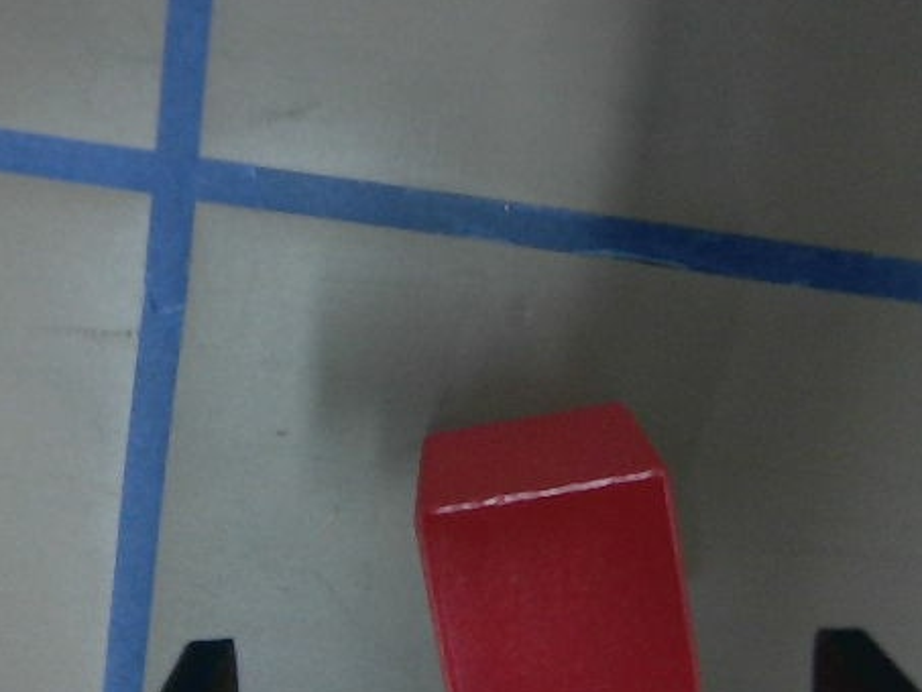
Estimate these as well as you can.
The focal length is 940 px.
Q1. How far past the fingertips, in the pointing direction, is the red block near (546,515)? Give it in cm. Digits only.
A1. 1.9

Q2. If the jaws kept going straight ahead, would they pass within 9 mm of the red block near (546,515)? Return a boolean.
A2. false

